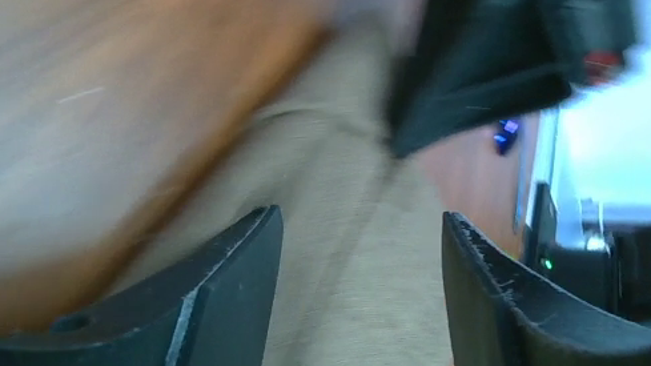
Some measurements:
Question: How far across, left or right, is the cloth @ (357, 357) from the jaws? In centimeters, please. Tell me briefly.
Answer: Probably 0.4 cm to the left.

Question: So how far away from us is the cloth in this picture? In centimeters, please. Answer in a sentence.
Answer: It's about 19.8 cm away.

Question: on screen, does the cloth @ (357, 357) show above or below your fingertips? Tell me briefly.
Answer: The cloth @ (357, 357) appears below the fingertips in the shot.

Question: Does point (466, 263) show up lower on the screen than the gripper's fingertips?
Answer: Yes.

